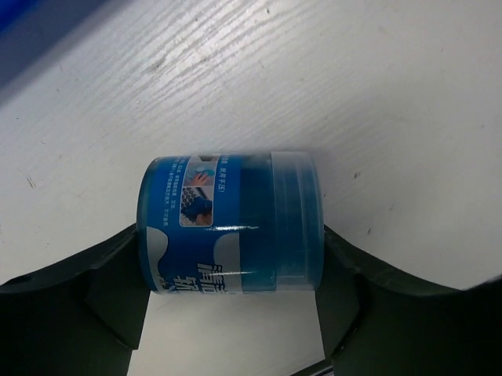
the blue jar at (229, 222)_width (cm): 7.1
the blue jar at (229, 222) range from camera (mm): 115
